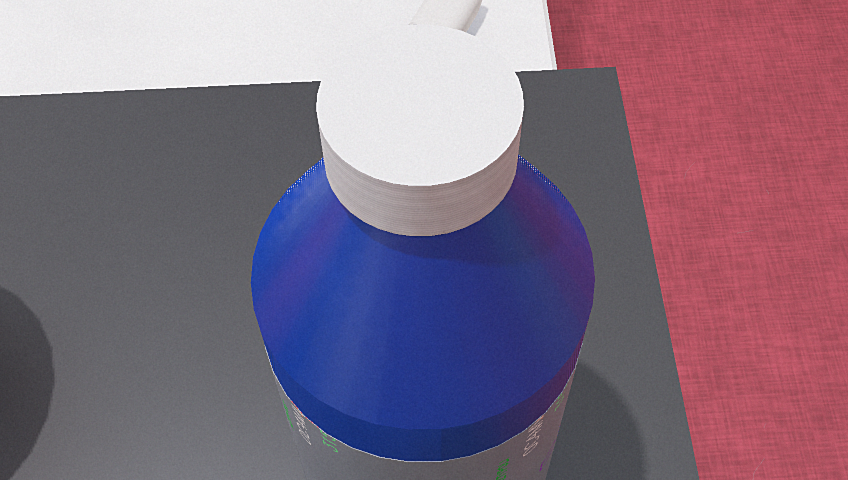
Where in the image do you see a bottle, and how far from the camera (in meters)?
[422, 273], 0.161 meters

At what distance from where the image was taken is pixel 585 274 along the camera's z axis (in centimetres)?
18.6

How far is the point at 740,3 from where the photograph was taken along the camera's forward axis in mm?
1207

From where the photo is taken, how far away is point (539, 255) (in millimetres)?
172

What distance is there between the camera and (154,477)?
283 millimetres

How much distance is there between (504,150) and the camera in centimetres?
14.6

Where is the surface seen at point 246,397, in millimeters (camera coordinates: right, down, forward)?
(-50, 45, 295)

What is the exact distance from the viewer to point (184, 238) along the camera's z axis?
32.3cm

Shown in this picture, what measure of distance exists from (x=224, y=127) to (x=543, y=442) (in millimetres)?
181

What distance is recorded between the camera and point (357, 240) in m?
0.16

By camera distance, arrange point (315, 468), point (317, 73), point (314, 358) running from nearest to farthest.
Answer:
point (314, 358)
point (315, 468)
point (317, 73)

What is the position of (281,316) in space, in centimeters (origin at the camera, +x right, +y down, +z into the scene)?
(-2.4, 1.3, 17.9)

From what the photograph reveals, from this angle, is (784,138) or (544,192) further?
(784,138)

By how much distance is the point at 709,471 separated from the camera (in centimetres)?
91.0

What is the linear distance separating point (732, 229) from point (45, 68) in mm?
811

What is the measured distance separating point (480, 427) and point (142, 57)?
237mm

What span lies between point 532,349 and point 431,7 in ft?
0.68

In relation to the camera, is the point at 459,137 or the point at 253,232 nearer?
the point at 459,137
